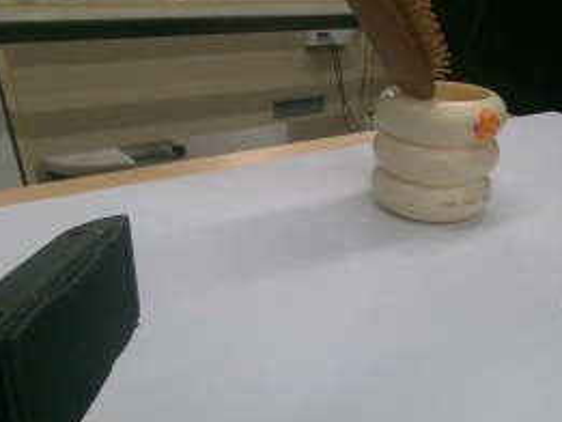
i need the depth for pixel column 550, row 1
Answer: It's about 1.424 m away.
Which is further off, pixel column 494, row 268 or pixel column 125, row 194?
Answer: I'd go with pixel column 125, row 194.
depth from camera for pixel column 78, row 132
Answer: Pixel column 78, row 132 sits about 1.414 m away.
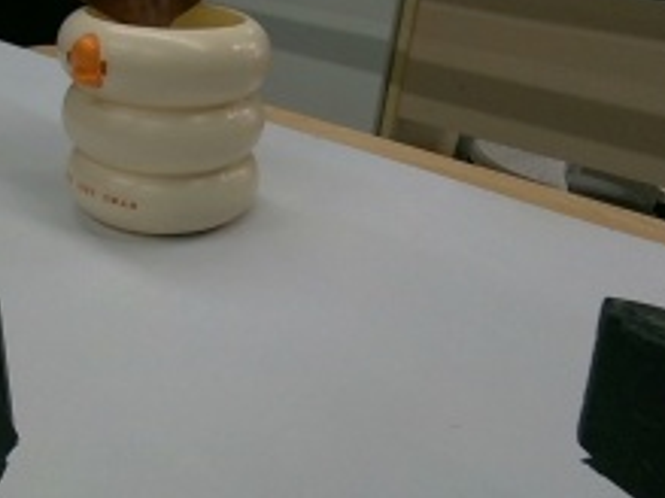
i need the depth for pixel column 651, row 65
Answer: It's about 1.319 m away.
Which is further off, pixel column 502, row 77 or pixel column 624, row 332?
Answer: I'd go with pixel column 502, row 77.
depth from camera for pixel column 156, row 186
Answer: Pixel column 156, row 186 sits about 0.307 m away.
